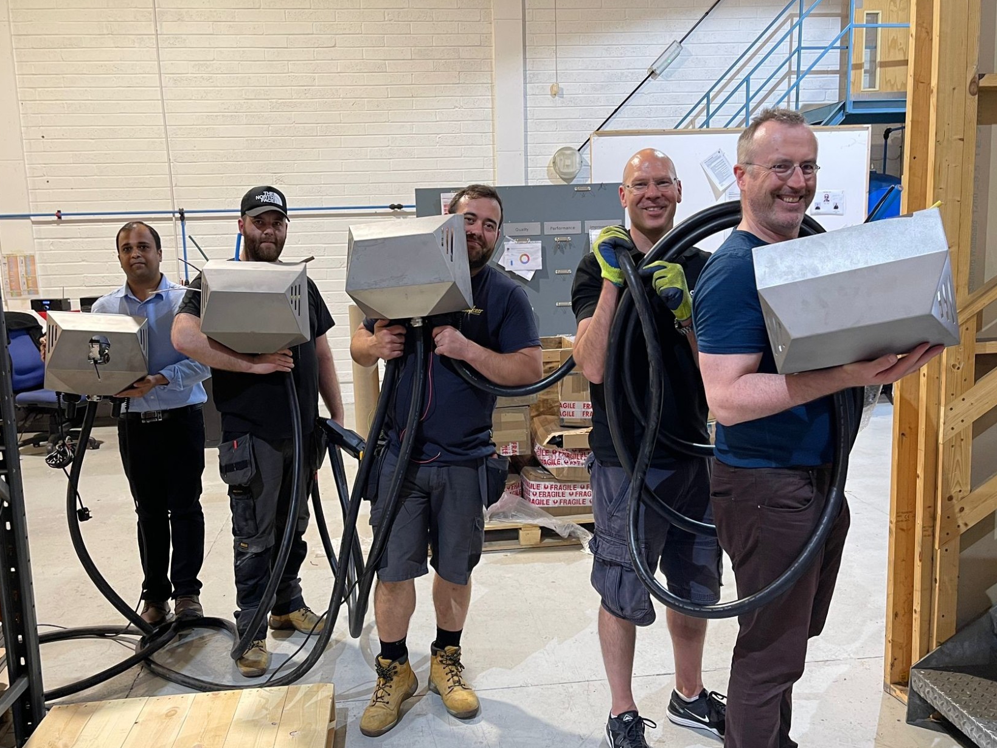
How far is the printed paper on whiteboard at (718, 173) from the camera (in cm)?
573.0
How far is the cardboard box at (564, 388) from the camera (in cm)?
397.1
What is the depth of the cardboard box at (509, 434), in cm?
389.3
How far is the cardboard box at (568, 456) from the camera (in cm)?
377.1
